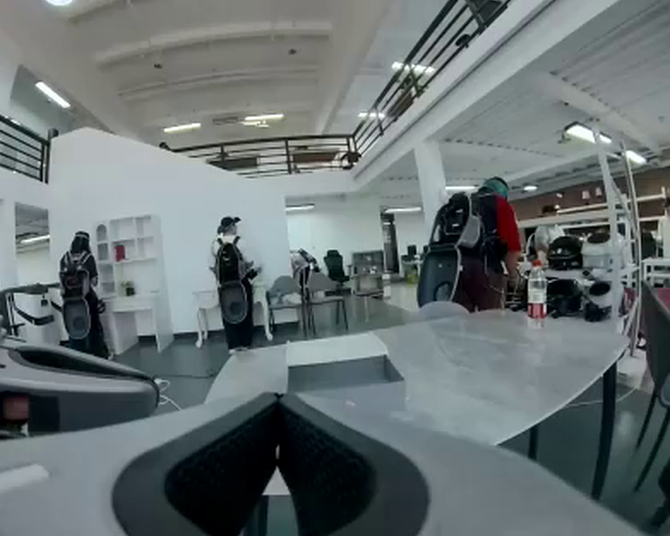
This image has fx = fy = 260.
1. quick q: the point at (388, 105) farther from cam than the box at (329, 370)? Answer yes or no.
yes
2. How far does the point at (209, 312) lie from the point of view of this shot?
11 feet
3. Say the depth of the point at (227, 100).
17 feet
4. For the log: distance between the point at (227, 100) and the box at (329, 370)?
23 feet
